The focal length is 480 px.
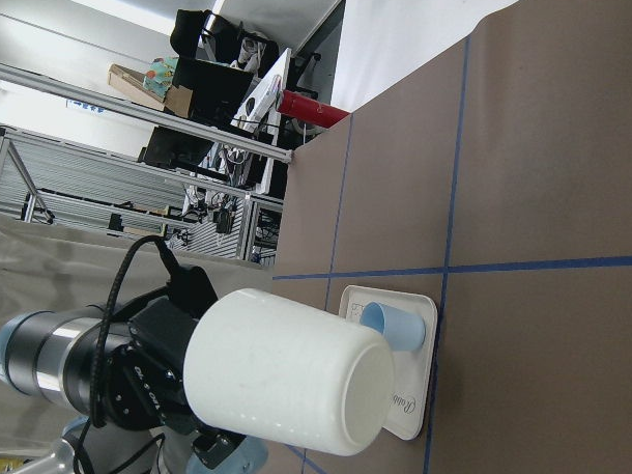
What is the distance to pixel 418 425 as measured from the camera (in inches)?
27.92

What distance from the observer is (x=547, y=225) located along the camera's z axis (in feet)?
1.892

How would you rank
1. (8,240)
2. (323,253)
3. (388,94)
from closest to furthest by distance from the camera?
(388,94) < (323,253) < (8,240)

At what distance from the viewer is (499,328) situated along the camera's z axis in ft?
2.006

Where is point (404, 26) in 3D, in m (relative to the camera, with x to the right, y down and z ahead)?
(0.227, -0.538, 1.226)

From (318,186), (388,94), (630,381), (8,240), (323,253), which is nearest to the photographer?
(630,381)

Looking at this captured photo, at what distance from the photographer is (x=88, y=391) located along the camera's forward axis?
1.109 feet

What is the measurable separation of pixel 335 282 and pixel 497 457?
549 mm

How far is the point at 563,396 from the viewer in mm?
513

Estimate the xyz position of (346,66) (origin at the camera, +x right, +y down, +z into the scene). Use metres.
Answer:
(0.097, -0.538, 1.519)

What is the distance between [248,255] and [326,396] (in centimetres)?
185.5

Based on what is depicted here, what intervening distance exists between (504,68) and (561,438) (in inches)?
19.84

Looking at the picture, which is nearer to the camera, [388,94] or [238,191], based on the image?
[388,94]

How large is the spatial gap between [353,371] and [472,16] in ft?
3.133

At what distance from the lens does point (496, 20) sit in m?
0.738

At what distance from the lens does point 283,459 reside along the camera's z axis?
3.668 ft

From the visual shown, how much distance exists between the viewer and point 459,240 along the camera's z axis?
28.21 inches

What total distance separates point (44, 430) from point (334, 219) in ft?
4.449

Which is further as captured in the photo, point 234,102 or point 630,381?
point 234,102

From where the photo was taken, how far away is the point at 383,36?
1324mm

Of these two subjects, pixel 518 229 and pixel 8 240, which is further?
pixel 8 240

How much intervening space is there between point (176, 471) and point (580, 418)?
0.404 m

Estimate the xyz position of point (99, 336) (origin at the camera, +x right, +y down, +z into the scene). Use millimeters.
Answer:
(-151, 70, 337)
